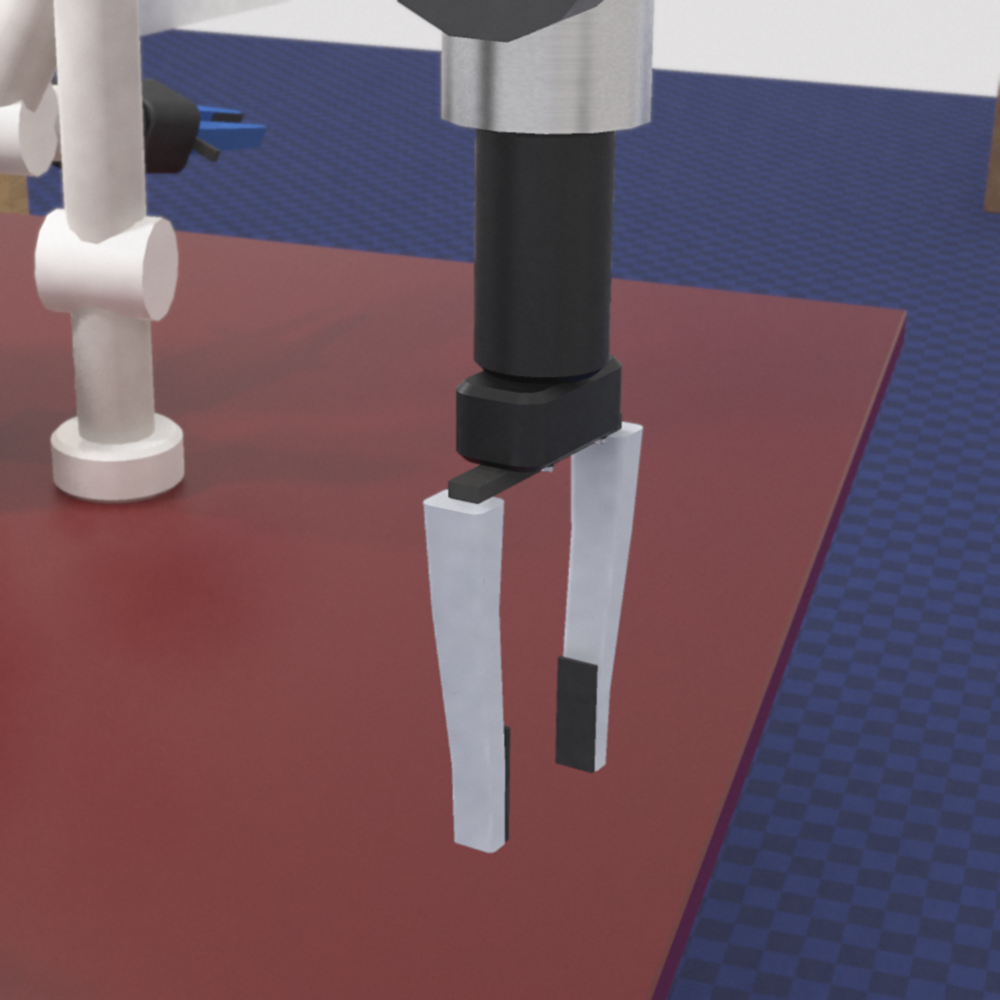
Camera distance of the point at (655,700)? Report lengths in feet. No need to be exact.
Answer:
It's 4 feet away.
What's the length of the vector from the point at (655,700) to the point at (425,55)? Report lengths in feet. No need to be exact.
Answer:
It's about 16 feet.
I'd like to know the distance between the point at (209,202) and the point at (132,233). Report lengths in feet. No need to be exact.
Answer:
My estimate is 10 feet.
Say the depth of the point at (519,477). Report lengths in feet. No need to be exact.
Answer:
It's about 2 feet away.
